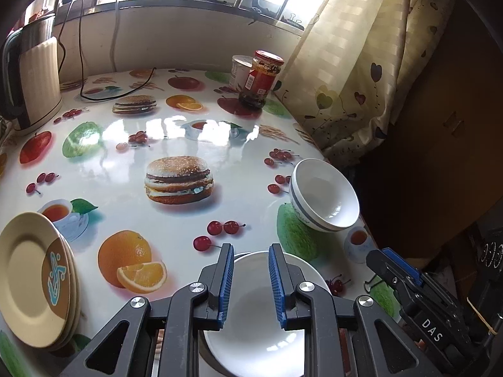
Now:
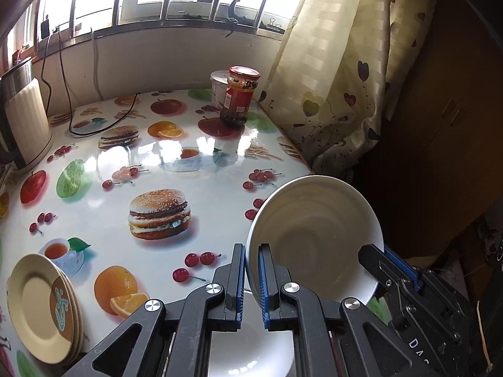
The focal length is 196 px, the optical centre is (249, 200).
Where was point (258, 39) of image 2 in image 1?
[278, 32]
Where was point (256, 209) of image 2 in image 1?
[278, 184]
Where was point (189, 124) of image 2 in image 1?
[208, 100]
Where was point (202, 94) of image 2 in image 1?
[219, 76]
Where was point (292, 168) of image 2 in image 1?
[308, 153]
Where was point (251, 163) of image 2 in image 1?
[270, 142]
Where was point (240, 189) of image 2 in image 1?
[262, 165]
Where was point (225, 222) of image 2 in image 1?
[248, 193]
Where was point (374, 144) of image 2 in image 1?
[380, 143]
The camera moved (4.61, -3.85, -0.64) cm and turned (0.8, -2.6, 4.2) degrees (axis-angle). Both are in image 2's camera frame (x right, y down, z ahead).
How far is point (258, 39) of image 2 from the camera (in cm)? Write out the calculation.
Match in image 1: (278, 32)
Lens distortion: too large to triangulate
Depth ≈ 46.3 cm
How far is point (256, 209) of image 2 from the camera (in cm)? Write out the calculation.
Match in image 1: (278, 184)
Lens distortion: small
With the camera's turn undone = (278, 184) rotated by (-0.8, 2.6, -4.2) degrees = (286, 184)
Shift in x = 286 − 256 = 30 px
Pixels from centre = 286 − 249 = 37 px
Depth = (focal length × move right − pixels from centre × move ahead) / shift = (196 × 4.61 − 37 × (-0.64)) / 30 = (903.56 − (-23.68)) / 30 = 927.24 / 30 = 30.9 cm
